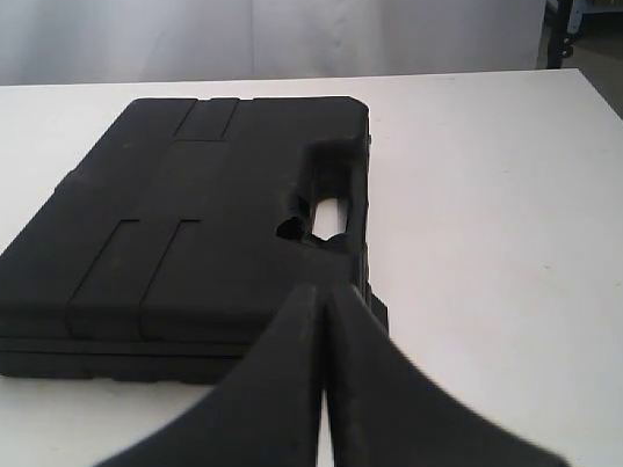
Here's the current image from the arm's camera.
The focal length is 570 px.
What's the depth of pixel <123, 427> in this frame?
The camera is 31.3 centimeters from pixel <123, 427>.
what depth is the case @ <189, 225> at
34.8 centimeters, roughly.
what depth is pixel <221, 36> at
About 78.3 centimeters.
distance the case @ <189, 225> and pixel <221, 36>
The distance is about 51.4 centimeters.
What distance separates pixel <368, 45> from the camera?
It's 78.8 centimeters away.
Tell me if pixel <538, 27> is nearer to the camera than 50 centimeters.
Nope.
